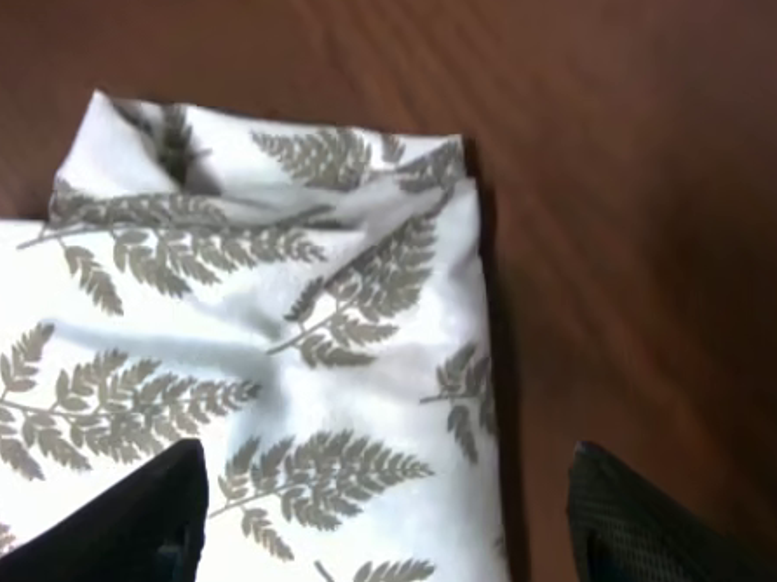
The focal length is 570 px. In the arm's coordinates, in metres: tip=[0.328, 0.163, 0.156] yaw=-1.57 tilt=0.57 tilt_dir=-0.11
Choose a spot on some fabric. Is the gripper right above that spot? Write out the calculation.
Fabric: pixel (236, 305)
Where the gripper would land: (365, 416)
Error right in the image ~ -0.046 m
Error up in the image ~ 0.039 m
Image right, in the arm's axes = (cos(yaw), sin(yaw)) = (cos(-1.57), sin(-1.57)) = (0.001, -1.000)
Image up, in the arm's axes = (-sin(yaw), cos(yaw)) = (1.000, 0.001)
Move = error right * image right + error up * image up = -0.046 * (0.001, -1.000) + 0.039 * (1.000, 0.001) = (0.039, 0.046) m
New position = tip + move = (0.328, 0.163) + (0.039, 0.046) = (0.367, 0.209) m
Length of the move = sqrt(0.039**2 + 0.046**2) = 0.060 m
Lined up (within 0.02 m)? 0.060 >= 0.02, so no
